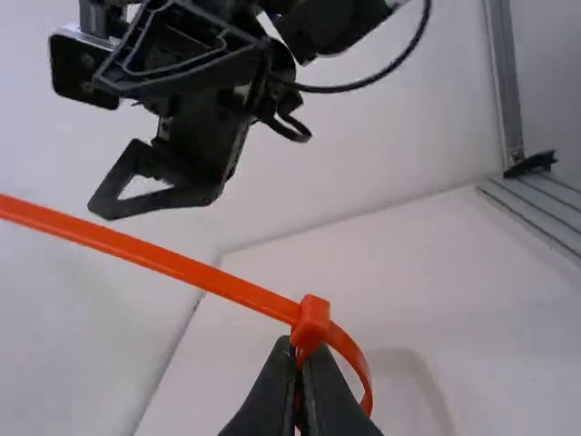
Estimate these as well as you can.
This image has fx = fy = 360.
Tell me the up/down offset of the small orange stub at 311,329 relative to the end effector's line of sight in the wrist image. Use centimetres. up by 1.5
